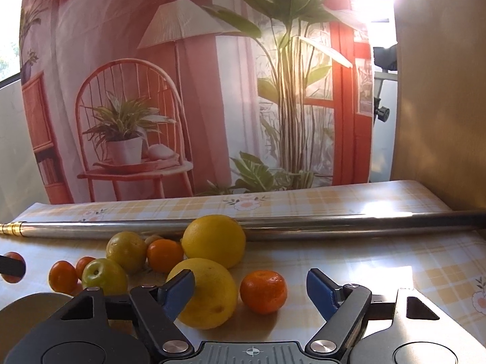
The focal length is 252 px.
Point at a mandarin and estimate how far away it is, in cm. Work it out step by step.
Position in the image: (263, 292)
Opposite edges: (263, 269), (263, 315)
Apparent size = 315 − 269 = 46 px
Physical size ≈ 3.7 cm
Depth = focal length × physical size ÷ apparent size = 252 × 3.7 ÷ 46 = 20.3 cm
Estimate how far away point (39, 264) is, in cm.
26.7
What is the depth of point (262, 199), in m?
0.390
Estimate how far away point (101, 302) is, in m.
0.071
